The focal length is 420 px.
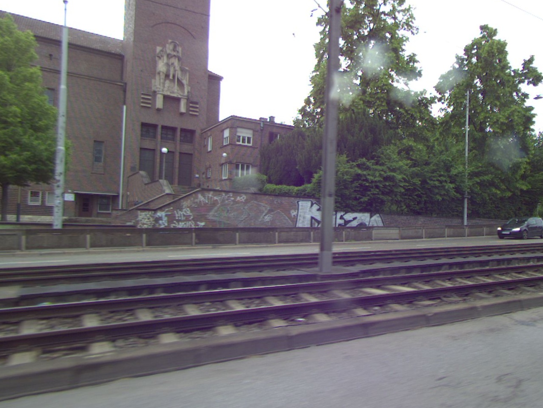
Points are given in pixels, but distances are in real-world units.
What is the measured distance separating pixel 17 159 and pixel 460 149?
1130 inches

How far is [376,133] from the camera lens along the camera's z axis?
2784 centimetres

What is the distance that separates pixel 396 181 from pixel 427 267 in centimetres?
1938

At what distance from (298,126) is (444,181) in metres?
12.6

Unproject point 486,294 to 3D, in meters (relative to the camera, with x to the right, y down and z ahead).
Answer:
(3.34, 1.35, 6.25)

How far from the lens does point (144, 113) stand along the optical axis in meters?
42.5

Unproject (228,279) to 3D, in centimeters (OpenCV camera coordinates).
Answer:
(-77, 131, 771)

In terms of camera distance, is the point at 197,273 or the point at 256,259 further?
the point at 256,259

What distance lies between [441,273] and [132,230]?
13340mm

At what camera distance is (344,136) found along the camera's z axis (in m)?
27.6

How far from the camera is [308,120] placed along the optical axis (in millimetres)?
37284

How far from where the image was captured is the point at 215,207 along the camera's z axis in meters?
22.0

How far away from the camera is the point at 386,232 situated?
24.8 meters

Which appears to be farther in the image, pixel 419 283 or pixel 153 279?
pixel 419 283

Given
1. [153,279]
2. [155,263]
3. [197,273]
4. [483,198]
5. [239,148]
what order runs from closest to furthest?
[153,279] < [197,273] < [155,263] < [483,198] < [239,148]

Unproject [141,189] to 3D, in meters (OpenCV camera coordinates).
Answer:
(-10.42, -1.12, 35.15)

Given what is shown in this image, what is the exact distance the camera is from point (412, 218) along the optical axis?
28567 mm

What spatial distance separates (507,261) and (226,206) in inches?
583

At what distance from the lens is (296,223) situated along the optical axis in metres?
21.9

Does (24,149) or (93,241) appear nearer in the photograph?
(93,241)

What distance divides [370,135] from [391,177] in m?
3.17

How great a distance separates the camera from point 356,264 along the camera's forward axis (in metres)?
9.27

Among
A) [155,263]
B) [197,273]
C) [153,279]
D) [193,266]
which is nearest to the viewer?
[153,279]
